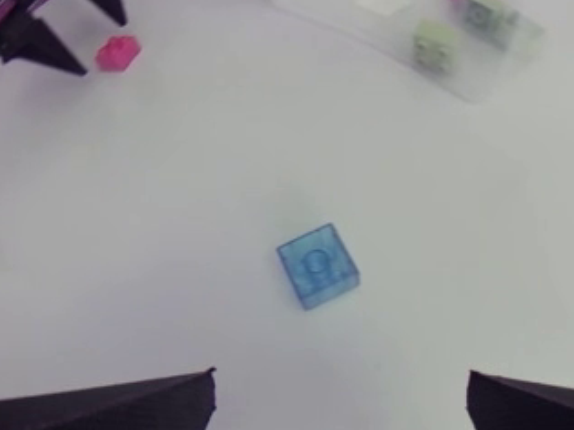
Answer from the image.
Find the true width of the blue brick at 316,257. About 3.2 centimeters
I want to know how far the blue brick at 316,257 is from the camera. About 20.5 centimeters
